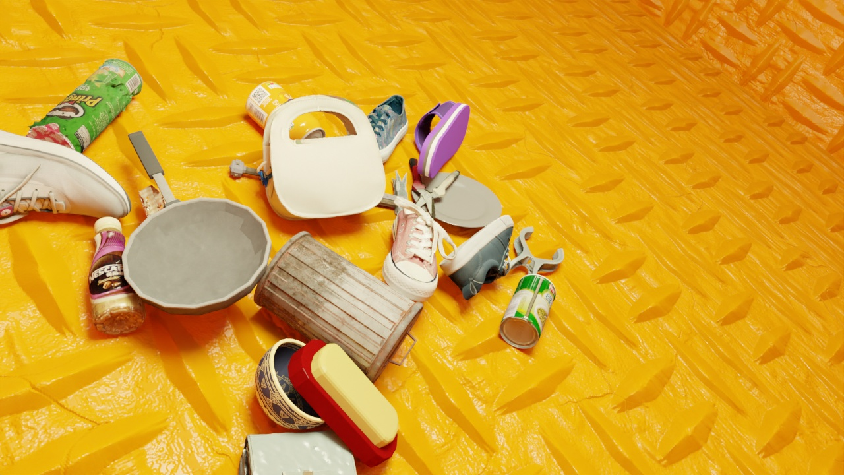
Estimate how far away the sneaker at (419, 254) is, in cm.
94.8
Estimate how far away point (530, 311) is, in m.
0.973
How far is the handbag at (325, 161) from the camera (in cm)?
98.5
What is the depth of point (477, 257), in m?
1.001
